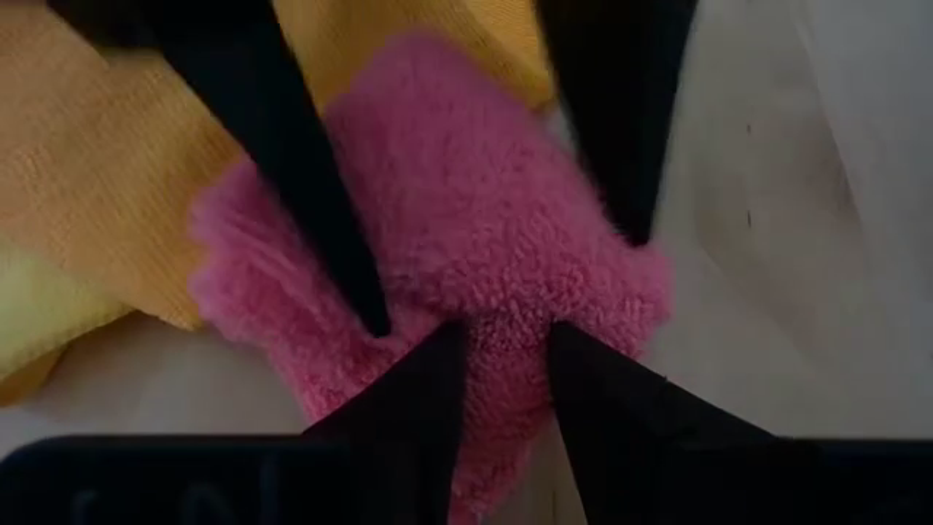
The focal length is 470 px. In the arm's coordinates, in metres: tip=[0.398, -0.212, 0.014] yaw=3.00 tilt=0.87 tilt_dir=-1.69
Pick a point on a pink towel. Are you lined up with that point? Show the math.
Pink towel: pixel (503, 254)
Spot straight below the gripper: (513, 348)
Gap right in the image ≈ -0.002 m
Gap up in the image ≈ 0.015 m
Image right, in the arm's axes = (cos(yaw), sin(yaw)) = (cos(3.00), sin(3.00)) = (-0.990, 0.141)
Image up, in the arm's axes = (-sin(yaw), cos(yaw)) = (-0.141, -0.990)
Move = gap right · image right + gap up · image up = -0.002 · (-0.990, 0.141) + 0.015 · (-0.141, -0.990) = (0.000, -0.015) m
New position = tip + move = (0.398, -0.212) + (0.000, -0.015) = (0.398, -0.227) m
Distance to move = √(0.000² + (-0.015)²) = 0.015 m
Lined up (within 0.02 m)? 0.015 < 0.02, so yes
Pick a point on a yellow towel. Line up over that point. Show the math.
Yellow towel: pixel (114, 145)
Spot straight below the gripper: (513, 348)
Gap right in the image ≈ -0.100 m
Gap up in the image ≈ 0.047 m
Image right, in the arm's axes = (cos(yaw), sin(yaw)) = (cos(3.00), sin(3.00)) = (-0.990, 0.141)
Image up, in the arm's axes = (-sin(yaw), cos(yaw)) = (-0.141, -0.990)
Move = gap right · image right + gap up · image up = -0.100 · (-0.990, 0.141) + 0.047 · (-0.141, -0.990) = (0.092, -0.061) m
New position = tip + move = (0.398, -0.212) + (0.092, -0.061) = (0.490, -0.273) m
Distance to move = √(0.092² + (-0.061)²) = 0.110 m
Lined up before the move (within 0.02 m)? 0.110 ≥ 0.02, so no
